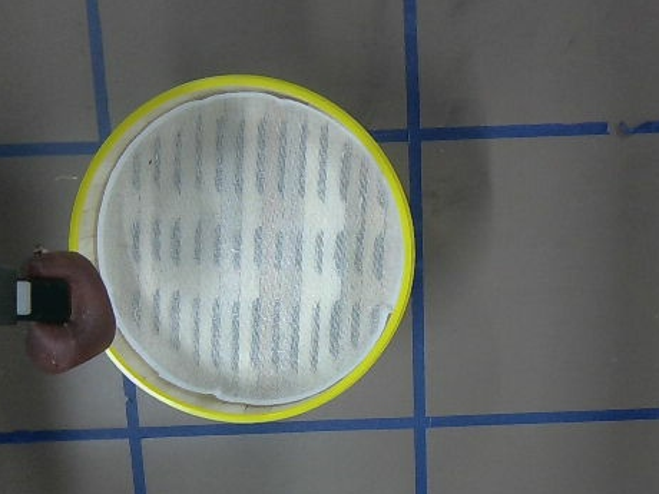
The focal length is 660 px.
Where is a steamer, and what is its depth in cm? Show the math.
Pixel: (249, 285)
Opposite edges: (188, 83), (306, 411)
Span in the image = sqrt((306 - 188)^2 + (411 - 83)^2) = 349 px
True span: about 21.8 cm
Distance = focal length * true span / span in the image = 660 * 21.8 / 349 = 41.2 cm
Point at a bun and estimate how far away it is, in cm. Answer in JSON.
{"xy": [66, 330], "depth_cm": 35.5}
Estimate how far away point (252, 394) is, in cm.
46.1
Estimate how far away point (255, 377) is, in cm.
46.5
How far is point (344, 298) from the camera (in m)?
0.46
